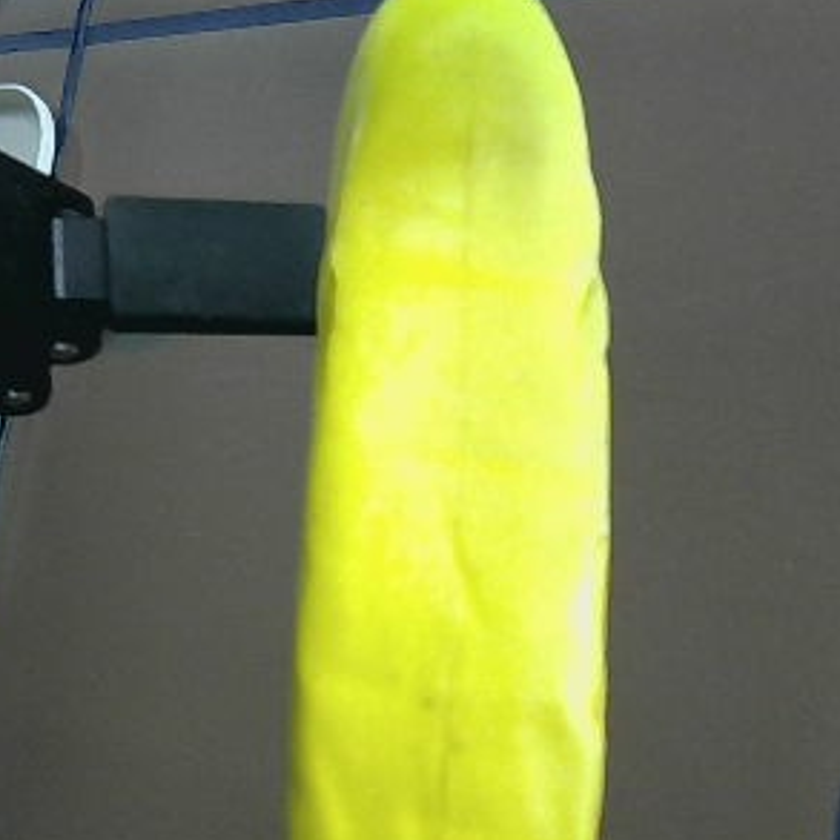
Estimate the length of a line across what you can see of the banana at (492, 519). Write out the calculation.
True size: about 3.0 cm
Endpoints: (307, 511), (607, 525)
Size in pixels = sqrt((607 - 307)^2 + (525 - 511)^2) = 300 px
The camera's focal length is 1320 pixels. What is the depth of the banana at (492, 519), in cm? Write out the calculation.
Distance from the camera = focal length * true size / size in pixels = 1320 * 3.0 / 300 = 13.2 cm
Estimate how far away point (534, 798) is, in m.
0.123
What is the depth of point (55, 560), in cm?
60.2
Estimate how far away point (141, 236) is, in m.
0.235
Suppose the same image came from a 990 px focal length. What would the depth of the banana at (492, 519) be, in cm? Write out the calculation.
Distance from the camera = focal length * true size / size in pixels = 990 * 3.0 / 300 = 9.9 cm
